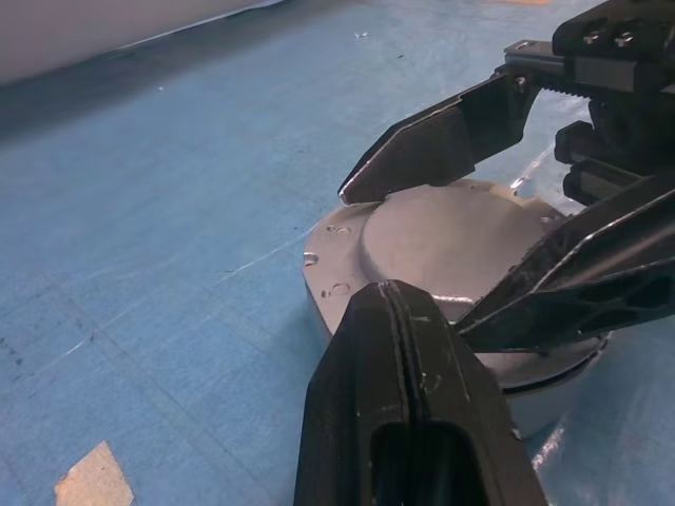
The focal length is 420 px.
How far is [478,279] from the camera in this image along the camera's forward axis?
0.356 ft

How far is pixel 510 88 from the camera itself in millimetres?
138

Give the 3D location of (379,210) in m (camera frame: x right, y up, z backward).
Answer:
(0.014, 0.015, -0.135)

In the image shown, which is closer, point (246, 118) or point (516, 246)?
point (516, 246)

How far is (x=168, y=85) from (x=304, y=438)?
36.5 centimetres

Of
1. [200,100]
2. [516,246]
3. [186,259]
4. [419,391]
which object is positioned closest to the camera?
[419,391]

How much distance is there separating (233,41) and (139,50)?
0.098 m

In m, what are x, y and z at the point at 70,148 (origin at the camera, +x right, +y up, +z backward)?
(-0.182, 0.075, -0.280)

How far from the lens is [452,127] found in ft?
0.460

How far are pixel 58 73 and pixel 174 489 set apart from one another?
1.387 ft

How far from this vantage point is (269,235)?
0.202m

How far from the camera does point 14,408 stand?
0.143 metres

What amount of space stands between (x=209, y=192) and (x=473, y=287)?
0.558 feet

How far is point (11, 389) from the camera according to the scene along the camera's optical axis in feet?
0.488

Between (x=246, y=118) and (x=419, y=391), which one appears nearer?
(x=419, y=391)

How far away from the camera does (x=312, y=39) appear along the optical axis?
419 mm

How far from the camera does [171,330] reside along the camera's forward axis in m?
0.164
